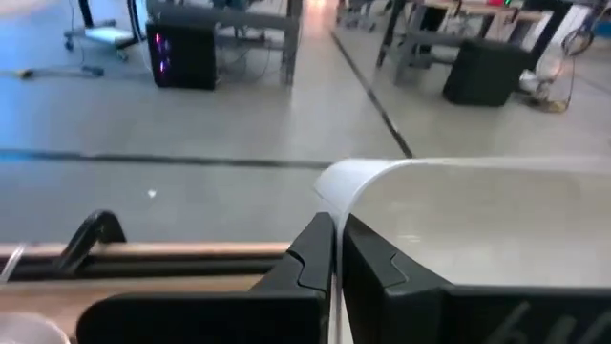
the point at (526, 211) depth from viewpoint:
0.15 m
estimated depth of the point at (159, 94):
2.48 m
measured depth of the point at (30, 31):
3.07 m
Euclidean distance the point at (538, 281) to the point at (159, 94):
2.76 m
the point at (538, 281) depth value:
0.16 m
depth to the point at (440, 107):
2.92 m
